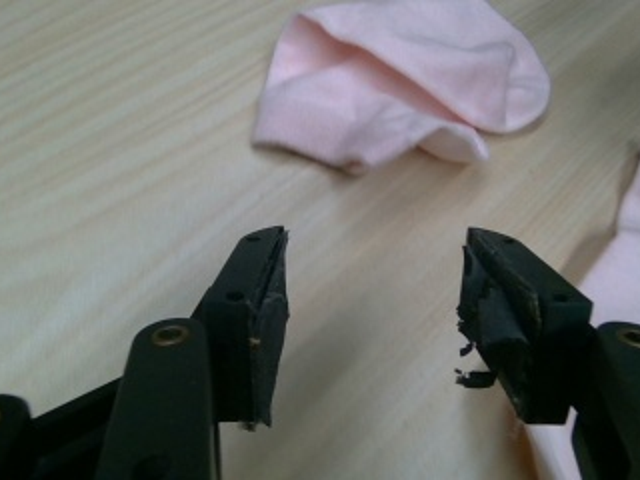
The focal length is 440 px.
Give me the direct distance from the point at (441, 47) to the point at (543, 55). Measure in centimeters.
7.6 cm
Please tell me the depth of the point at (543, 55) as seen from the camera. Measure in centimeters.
20.8 cm
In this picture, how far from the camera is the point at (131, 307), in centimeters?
14.1 cm
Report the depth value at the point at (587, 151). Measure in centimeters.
18.8 cm
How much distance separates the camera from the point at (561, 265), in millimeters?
164 mm
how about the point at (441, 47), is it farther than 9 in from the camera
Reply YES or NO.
NO
